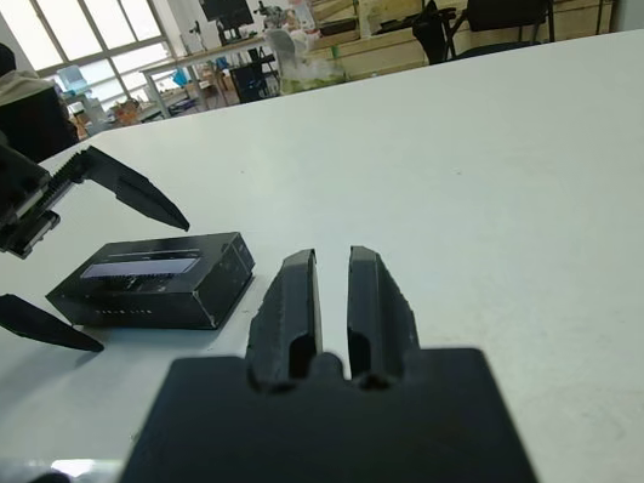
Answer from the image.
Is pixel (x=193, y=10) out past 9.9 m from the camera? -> no
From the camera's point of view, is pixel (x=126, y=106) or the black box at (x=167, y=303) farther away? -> pixel (x=126, y=106)
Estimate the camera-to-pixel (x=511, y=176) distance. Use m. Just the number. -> 0.25
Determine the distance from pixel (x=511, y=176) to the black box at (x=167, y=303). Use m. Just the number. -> 0.24
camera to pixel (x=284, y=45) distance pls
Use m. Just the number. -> 2.65
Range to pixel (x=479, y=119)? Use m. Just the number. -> 0.36
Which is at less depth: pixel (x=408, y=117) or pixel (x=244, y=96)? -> pixel (x=408, y=117)
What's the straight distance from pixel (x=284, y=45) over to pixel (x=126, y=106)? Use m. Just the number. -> 2.18
